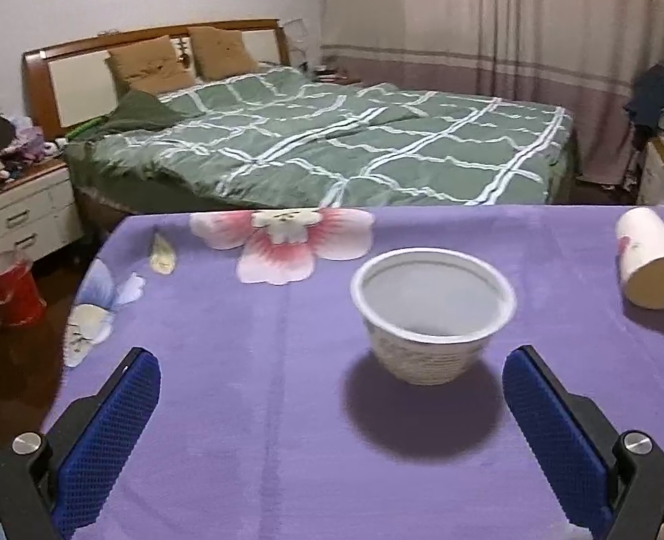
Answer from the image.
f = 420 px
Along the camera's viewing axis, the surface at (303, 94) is 85.4 inches out.
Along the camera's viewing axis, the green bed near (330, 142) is 50.7 inches out.
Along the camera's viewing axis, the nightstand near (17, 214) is 54.9 inches out.
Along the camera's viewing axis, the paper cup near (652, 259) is 10.4 inches out.
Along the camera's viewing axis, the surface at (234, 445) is 8.2 inches out.
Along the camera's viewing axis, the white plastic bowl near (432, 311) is 11.1 inches out.
